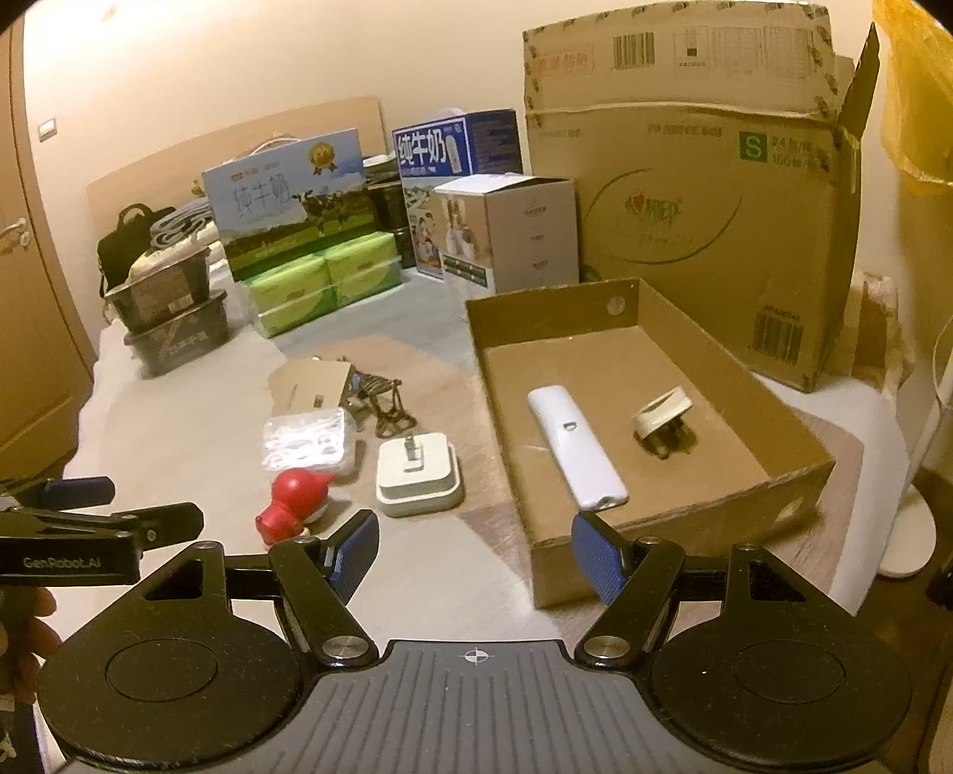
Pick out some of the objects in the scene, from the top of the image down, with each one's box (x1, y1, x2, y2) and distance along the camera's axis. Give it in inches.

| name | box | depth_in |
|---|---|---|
| large cardboard box | [524, 0, 879, 391] | 13.0 |
| blue milk carton box | [393, 110, 522, 277] | 23.7 |
| blue milk carton box | [203, 129, 375, 278] | 24.1 |
| large cardboard box | [434, 173, 579, 298] | 18.5 |
| black plastic container | [367, 180, 409, 231] | 29.8 |
| black bag | [97, 204, 175, 297] | 44.9 |
| black plastic container | [393, 227, 416, 269] | 31.0 |
| black plastic container | [105, 248, 210, 335] | 22.1 |
| large cardboard box | [467, 279, 833, 607] | 12.1 |
| black plastic container | [124, 291, 229, 376] | 25.0 |
| white remote control | [528, 385, 628, 511] | 12.5 |
| clear plastic package | [262, 407, 356, 476] | 14.3 |
| red toy | [256, 469, 334, 546] | 12.1 |

